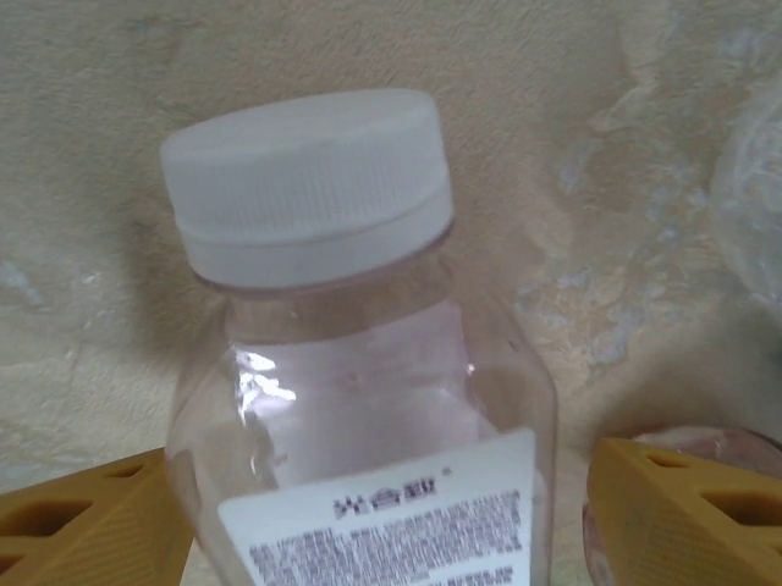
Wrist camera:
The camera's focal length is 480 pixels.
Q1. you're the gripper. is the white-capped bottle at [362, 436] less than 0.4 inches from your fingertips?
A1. No.

